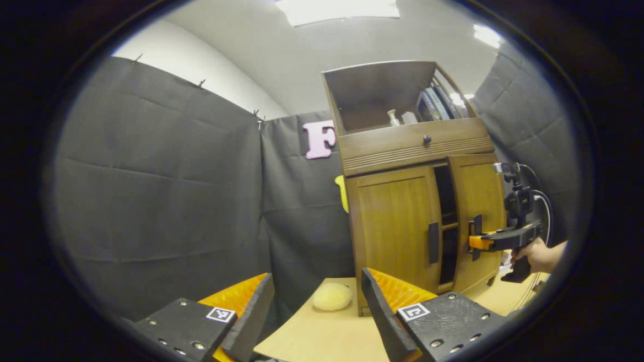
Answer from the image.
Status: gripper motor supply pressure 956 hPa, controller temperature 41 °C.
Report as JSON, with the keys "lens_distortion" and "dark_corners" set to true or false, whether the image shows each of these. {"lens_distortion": true, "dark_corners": true}
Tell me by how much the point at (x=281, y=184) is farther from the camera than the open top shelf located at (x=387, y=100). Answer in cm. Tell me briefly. It's 28.9cm deeper.
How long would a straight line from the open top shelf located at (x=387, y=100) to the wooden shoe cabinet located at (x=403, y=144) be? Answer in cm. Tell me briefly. Around 55.9cm.
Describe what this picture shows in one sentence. A fisheye view shows a gripper's two orange-and-black jaws in front of a wooden cabinet, with dark fabric screens around it and a hand holding another gripper at the cabinet door on the right.
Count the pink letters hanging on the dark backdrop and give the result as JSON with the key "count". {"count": 1}
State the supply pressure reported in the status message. 956 hPa
